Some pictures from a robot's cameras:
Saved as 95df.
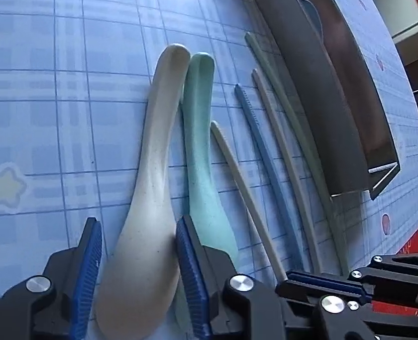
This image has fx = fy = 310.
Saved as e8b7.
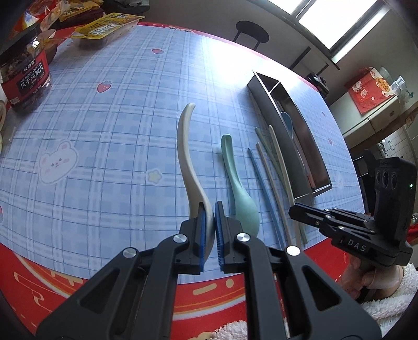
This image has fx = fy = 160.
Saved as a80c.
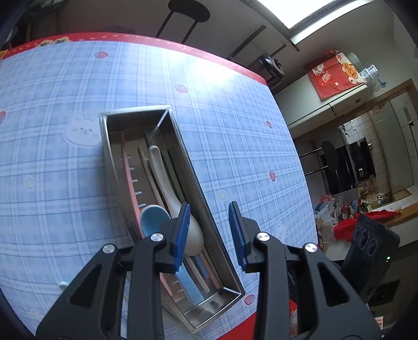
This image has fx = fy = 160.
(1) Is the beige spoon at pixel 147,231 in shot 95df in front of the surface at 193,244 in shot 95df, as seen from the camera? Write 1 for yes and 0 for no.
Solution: 0
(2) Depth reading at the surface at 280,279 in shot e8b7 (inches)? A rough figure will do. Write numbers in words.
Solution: two inches
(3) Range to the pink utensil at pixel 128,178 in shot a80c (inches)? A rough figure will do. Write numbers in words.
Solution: seven inches
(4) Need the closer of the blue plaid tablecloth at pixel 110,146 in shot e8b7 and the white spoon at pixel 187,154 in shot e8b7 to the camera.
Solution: the white spoon
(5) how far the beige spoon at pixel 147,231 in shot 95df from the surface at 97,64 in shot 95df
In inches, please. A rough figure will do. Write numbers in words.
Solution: three inches
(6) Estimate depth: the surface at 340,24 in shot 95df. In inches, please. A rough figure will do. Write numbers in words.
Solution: ten inches
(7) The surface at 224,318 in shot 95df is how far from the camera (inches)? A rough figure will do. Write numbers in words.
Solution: three inches
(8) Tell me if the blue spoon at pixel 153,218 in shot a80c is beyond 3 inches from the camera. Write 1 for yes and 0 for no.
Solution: 1
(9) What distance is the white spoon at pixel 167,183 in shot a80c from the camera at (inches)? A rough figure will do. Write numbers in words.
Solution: eight inches
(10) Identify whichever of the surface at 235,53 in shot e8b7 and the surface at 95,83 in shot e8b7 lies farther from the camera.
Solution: the surface at 235,53 in shot e8b7
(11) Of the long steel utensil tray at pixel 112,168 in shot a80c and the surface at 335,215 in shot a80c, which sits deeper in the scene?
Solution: the surface at 335,215 in shot a80c
